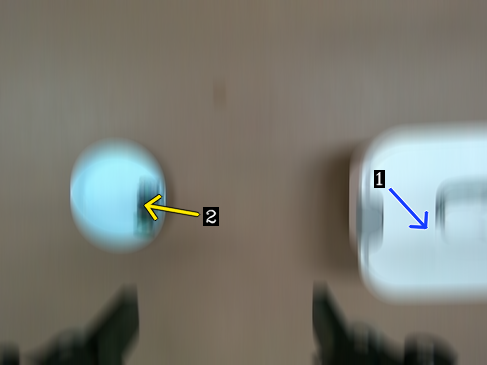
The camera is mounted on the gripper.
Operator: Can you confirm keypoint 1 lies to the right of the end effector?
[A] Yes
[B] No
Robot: A
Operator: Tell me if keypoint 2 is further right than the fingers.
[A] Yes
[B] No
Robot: B
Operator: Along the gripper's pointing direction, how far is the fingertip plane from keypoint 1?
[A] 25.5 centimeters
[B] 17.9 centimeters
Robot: A
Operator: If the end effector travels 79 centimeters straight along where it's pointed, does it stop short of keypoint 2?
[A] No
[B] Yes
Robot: A
